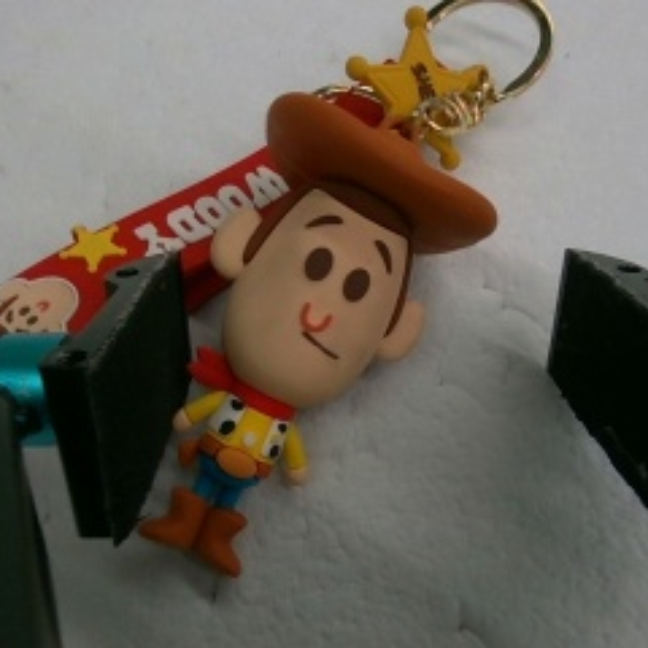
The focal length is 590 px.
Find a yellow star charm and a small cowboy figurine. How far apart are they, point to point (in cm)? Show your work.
Yellow star charm: pixel (90, 249), depth ≈ 10.1 cm
Small cowboy figurine: pixel (322, 314), depth ≈ 7.9 cm
Difference across the image ≈ 4.2 cm
Depth difference = 10.1 − 7.9 = 2.2 cm
Total distance = √(difference across the image² + depth difference²) = √(4.2² + 2.2²) = 4.7 cm
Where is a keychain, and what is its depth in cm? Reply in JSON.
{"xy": [306, 225], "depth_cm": 8.3}
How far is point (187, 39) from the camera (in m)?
0.133
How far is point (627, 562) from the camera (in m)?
0.091
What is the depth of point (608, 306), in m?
0.077
